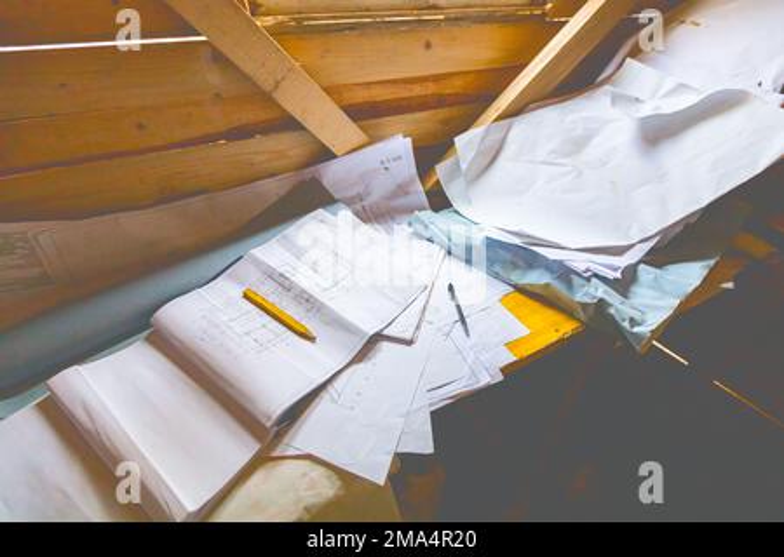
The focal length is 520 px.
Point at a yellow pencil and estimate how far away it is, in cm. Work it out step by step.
Pixel: (277, 314)
Opposite edges: (244, 291), (314, 340)
Size in the image = sqrt((314 - 244)^2 + (340 - 291)^2) = 85 px
True size: about 16.2 cm
Distance from the camera = focal length * true size / size in the image = 520 * 16.2 / 85 = 99.1 cm
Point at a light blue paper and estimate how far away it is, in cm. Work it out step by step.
Pixel: (600, 295)
Opposite edges: (412, 225), (704, 277)
Size in the image = sqrt((704 - 412)^2 + (277 - 225)^2) = 297 px
True size: about 60.4 cm
Distance from the camera = focal length * true size / size in the image = 520 * 60.4 / 297 = 105.8 cm
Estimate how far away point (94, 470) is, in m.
0.781
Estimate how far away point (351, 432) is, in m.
0.840
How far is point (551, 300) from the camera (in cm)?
106.8
